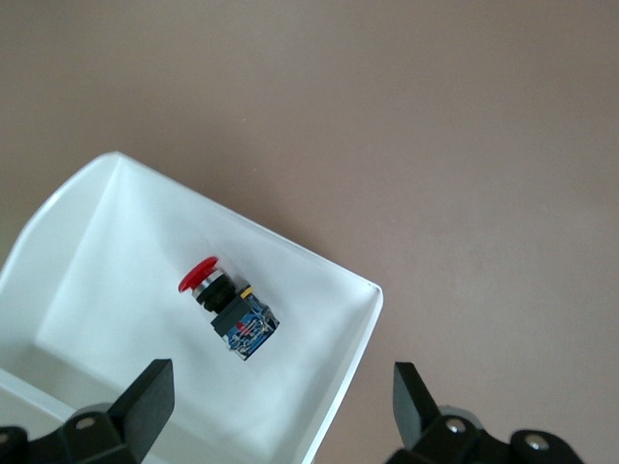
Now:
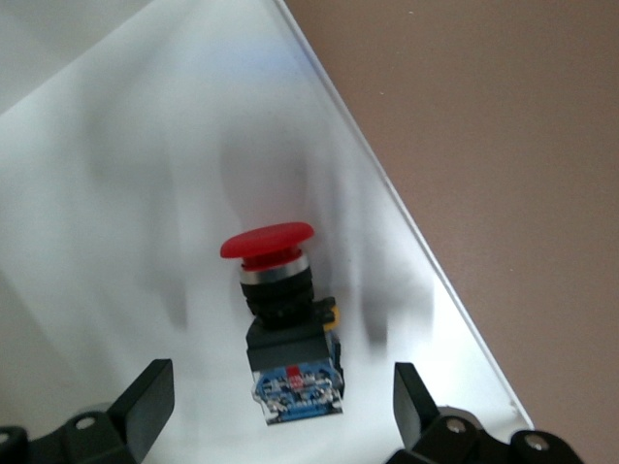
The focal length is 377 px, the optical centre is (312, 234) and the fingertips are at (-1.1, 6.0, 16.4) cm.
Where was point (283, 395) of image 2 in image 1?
[242, 340]
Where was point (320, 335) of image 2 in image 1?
[241, 300]
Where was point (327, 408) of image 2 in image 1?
[265, 334]
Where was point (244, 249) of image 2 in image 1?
[187, 283]
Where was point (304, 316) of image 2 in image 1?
[231, 297]
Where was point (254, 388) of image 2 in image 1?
[228, 346]
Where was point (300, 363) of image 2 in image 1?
[240, 319]
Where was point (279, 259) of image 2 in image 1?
[205, 277]
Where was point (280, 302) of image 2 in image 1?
[214, 296]
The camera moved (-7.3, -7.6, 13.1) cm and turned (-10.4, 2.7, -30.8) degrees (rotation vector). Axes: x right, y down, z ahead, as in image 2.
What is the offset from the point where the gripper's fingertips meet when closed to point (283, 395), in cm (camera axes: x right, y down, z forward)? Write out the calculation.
Same point in image 1: (242, 340)
Lens distortion: small
Corrected for the turn = (242, 340) rotated by (10.4, -2.7, 30.8) degrees = (200, 219)
Shift in y = 219 - 395 = -176 px
Pixels from centre = 219 - 234 = -15 px
Depth = (focal length * move down - pixels from centre * move ahead) / shift = (377 * (-7.6) - (-15) * 13.1) / (-176) = (-2865.2 - (-196.5)) / (-176) = -2668.7 / (-176) = 15.2 cm
Right of the camera = (x - centre x) * depth / focal length = (283 - 312) * 15.2 / 377 = -1.2 cm
Down from the camera = (y - centre y) * depth / focal length = (395 - 234) * 15.2 / 377 = 6.5 cm
Offset = (right, down, depth) - fingertips = (-1.2, 6.5, 15.2) - (-1.1, 6.0, 16.4) = (-0.1, 0.5, -1.2) cm
If I closed now, would that point be between the fingertips? yes
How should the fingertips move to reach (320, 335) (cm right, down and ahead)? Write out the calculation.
Same point in image 1: (241, 300)
Lens distortion: small
Corrected for the turn = (241, 300) rotated by (10.4, -2.7, 30.8) degrees = (218, 184)
Shift in y = 184 - 335 = -151 px
Pixels from centre = 184 - 234 = -50 px
Depth = (focal length * move down - pixels from centre * move ahead) / shift = (377 * (-7.6) - (-50) * 13.1) / (-151) = (-2865.2 - (-655)) / (-151) = -2210.2 / (-151) = 14.6 cm
Right of the camera = (x - centre x) * depth / focal length = (320 - 312) * 14.6 / 377 = 0.3 cm
Down from the camera = (y - centre y) * depth / focal length = (335 - 234) * 14.6 / 377 = 3.9 cm
Offset = (right, down, depth) - fingertips = (0.3, 3.9, 14.6) - (-1.1, 6.0, 16.4) = (1.4, -2.1, -1.8) cm
If I closed now, would that point be between the fingertips? no
